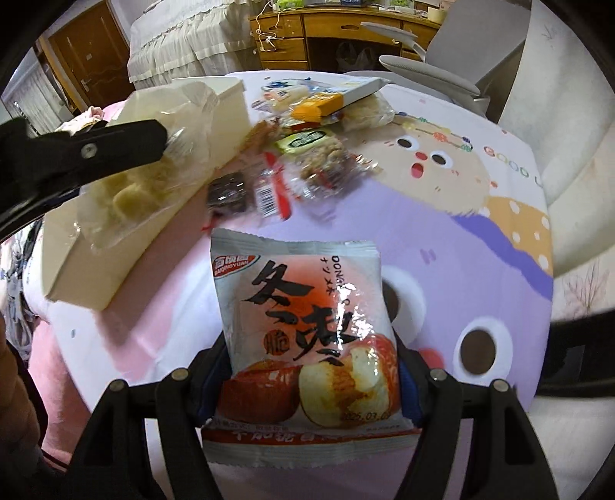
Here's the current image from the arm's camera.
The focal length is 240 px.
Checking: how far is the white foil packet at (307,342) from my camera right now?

3.3 inches

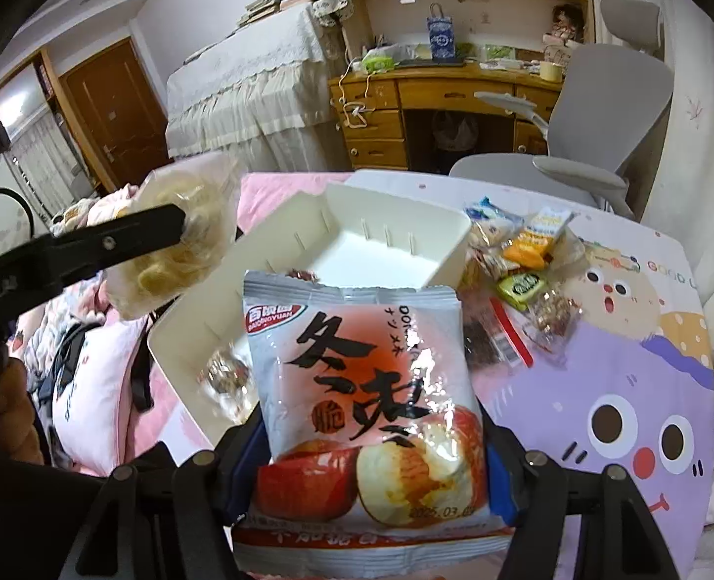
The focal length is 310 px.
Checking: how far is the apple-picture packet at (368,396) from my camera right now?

3.4 inches

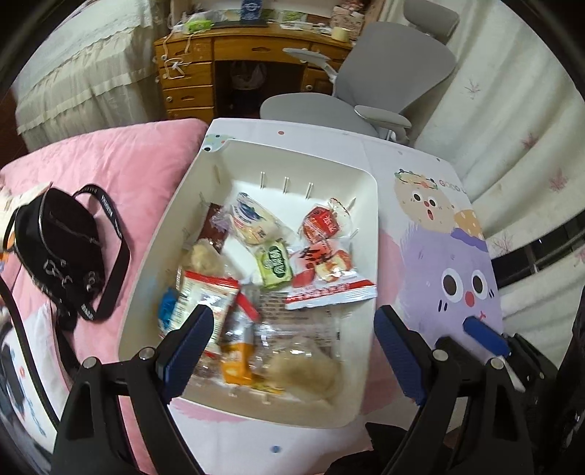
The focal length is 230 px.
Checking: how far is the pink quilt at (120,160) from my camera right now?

19.4 inches

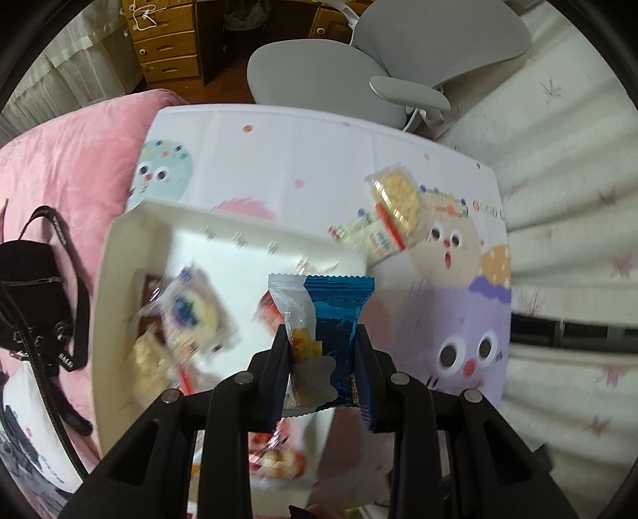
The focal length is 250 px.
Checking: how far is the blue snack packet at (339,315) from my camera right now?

4.3 inches

